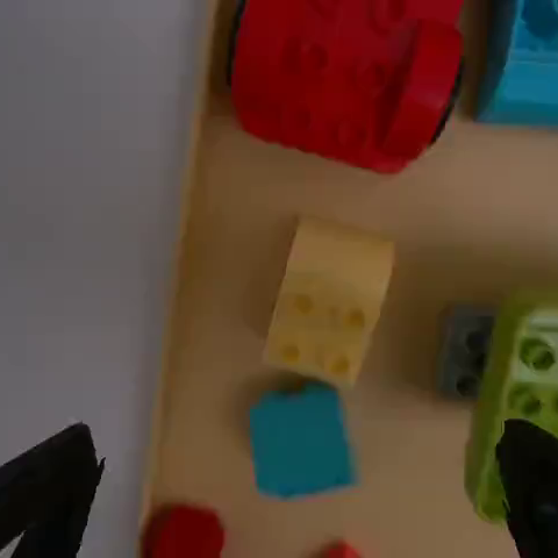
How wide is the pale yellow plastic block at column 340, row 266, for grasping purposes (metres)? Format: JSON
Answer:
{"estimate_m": 0.033}
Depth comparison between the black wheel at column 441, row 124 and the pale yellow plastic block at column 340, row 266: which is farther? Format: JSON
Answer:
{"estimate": "pale yellow plastic block"}
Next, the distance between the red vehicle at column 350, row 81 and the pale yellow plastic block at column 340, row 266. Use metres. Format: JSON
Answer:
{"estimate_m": 0.054}
